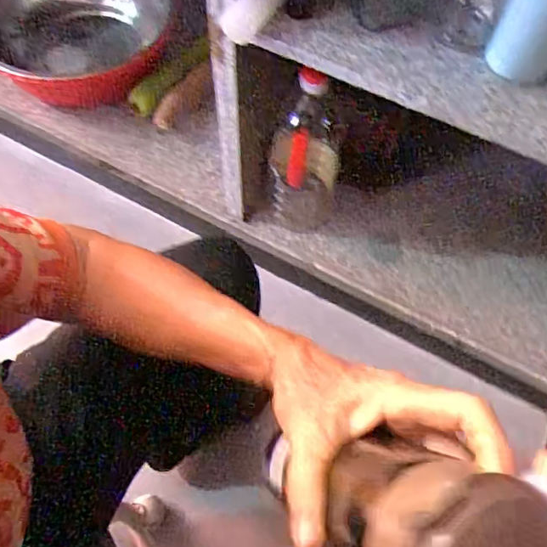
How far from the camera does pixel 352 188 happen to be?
0.800m

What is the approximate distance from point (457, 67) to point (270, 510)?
58.7 centimetres

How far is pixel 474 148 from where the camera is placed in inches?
28.58

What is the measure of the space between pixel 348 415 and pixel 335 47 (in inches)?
15.79

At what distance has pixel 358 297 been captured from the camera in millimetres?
832

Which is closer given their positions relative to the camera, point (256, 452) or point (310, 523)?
point (310, 523)

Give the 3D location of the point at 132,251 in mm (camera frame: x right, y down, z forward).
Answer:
(-99, -15, 381)

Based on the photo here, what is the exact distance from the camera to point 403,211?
81.7cm

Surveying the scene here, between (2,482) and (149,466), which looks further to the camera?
(149,466)

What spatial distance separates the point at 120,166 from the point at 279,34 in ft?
1.571

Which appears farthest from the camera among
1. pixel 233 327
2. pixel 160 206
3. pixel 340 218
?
pixel 160 206

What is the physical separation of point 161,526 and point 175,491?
1.72 inches

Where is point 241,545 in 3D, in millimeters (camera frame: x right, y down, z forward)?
(-42, 355, 719)

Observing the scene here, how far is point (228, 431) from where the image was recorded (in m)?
0.751

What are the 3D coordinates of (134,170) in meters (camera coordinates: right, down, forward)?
(-0.239, -0.178, 0.933)

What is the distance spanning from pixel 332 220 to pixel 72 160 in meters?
0.493

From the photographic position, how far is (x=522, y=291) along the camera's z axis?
2.804 ft

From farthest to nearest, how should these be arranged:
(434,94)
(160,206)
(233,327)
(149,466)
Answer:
1. (160,206)
2. (149,466)
3. (434,94)
4. (233,327)

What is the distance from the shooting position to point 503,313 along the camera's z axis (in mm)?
792

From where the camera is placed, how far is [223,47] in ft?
1.936

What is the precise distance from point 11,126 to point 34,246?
2.590 feet

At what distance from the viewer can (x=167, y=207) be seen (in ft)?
3.043

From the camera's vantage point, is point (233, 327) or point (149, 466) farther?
point (149, 466)
